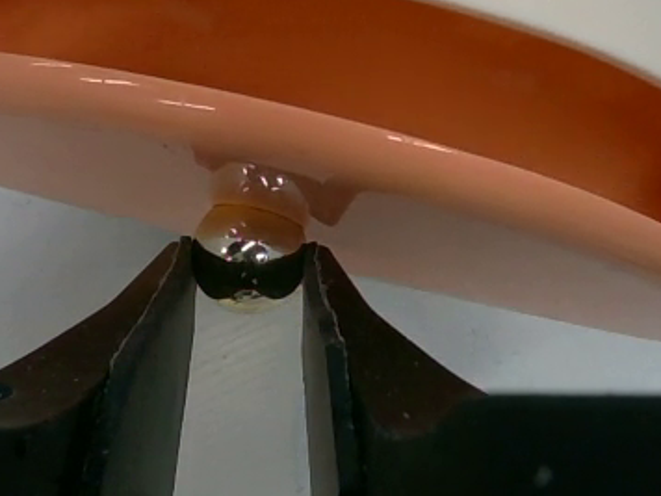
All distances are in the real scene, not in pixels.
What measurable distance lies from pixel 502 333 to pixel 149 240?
6.87 inches

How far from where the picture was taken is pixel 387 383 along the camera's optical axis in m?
0.083

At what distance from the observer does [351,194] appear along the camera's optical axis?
121 mm

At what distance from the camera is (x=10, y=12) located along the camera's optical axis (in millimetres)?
177

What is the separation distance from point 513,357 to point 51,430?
31.6 centimetres

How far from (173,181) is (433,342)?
235mm

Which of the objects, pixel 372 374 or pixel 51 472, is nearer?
pixel 51 472

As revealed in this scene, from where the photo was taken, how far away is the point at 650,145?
17.4 centimetres

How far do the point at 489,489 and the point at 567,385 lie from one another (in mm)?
334

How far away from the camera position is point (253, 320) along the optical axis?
349mm

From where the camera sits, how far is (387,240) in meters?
0.145

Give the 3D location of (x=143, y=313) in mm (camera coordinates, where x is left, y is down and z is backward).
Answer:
(27, 9, -104)

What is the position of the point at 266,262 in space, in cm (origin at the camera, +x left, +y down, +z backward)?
(1.2, 0.3, -13.6)

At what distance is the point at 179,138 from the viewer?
112 millimetres

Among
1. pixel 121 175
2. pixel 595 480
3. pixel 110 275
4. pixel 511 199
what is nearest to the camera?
pixel 595 480

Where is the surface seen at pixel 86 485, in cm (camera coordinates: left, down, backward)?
(2.1, 2.1, -6.4)

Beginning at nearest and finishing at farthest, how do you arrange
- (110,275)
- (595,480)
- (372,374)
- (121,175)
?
1. (595,480)
2. (372,374)
3. (121,175)
4. (110,275)

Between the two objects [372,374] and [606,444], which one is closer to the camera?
[606,444]

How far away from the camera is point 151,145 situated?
0.388 ft

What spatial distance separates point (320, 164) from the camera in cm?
11.1

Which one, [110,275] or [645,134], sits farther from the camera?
[110,275]

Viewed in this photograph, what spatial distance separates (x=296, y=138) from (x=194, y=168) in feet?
0.086

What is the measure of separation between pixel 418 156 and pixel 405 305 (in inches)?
9.78
